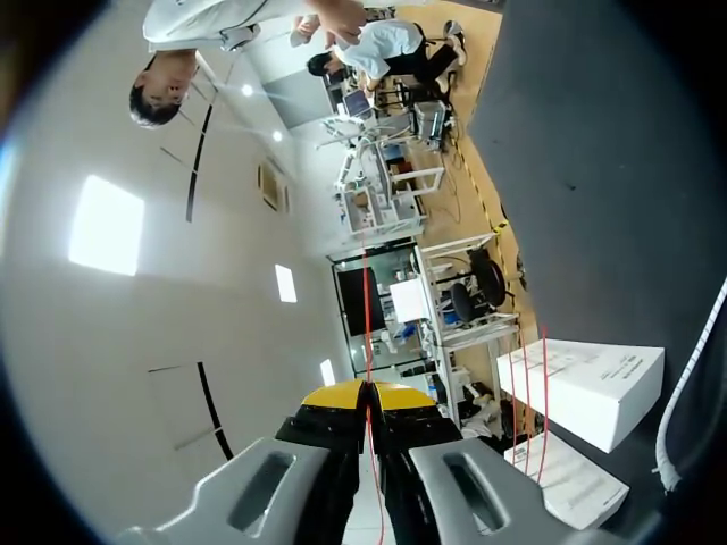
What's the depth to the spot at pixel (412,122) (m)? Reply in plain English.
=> Roughly 2.08 m from the viewpoint.
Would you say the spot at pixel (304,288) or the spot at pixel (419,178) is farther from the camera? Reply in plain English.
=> I think the spot at pixel (304,288).
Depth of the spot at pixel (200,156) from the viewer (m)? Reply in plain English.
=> Approximately 1.87 m.
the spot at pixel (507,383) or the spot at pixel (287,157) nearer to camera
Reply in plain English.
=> Going with the spot at pixel (507,383).
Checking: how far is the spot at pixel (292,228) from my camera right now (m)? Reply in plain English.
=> 4.47 m, roughly.
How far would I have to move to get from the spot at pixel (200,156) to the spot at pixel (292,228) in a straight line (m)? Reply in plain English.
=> 2.64 m
